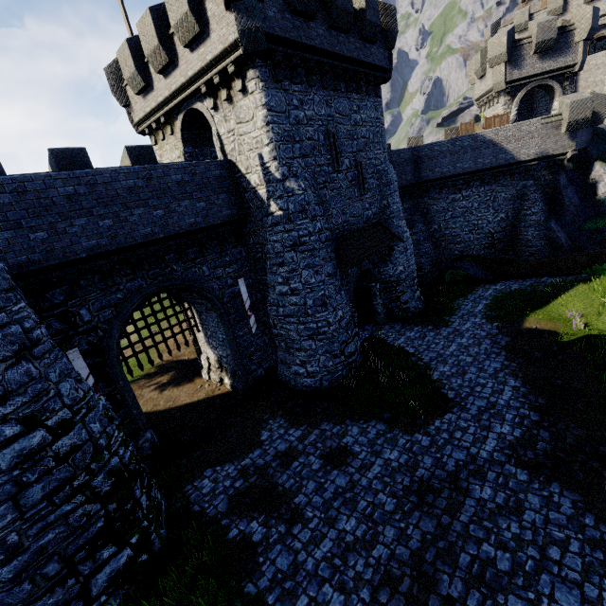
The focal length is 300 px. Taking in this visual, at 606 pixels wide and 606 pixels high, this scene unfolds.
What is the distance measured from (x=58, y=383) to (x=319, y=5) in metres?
16.5

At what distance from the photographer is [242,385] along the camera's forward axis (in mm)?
15836

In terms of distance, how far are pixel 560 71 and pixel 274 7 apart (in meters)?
25.0

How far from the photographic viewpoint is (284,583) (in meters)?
7.58

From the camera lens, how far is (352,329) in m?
15.6

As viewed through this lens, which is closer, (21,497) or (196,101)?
(21,497)

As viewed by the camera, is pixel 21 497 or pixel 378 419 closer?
pixel 21 497

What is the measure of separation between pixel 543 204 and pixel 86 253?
1131 inches

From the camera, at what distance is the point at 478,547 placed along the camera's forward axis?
7223 millimetres

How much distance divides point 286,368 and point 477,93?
30.9 metres

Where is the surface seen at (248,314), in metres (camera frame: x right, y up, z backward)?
(-2.63, -0.57, -14.64)

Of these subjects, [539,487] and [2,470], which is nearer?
[2,470]

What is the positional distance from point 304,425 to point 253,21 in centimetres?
1493

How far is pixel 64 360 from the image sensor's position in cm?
798

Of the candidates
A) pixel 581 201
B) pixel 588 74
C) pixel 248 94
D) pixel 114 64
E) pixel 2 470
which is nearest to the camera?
pixel 2 470

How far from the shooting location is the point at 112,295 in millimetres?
11102

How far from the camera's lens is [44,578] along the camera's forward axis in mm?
7039

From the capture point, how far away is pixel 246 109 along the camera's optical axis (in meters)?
12.2

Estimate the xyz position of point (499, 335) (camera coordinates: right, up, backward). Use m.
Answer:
(10.25, -1.70, -15.80)

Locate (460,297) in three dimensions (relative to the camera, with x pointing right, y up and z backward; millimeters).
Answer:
(11049, 365, -21234)

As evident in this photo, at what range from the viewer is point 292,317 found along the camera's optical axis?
14.1 meters

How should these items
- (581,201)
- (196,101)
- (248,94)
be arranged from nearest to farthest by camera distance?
(248,94), (196,101), (581,201)

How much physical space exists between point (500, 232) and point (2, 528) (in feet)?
100
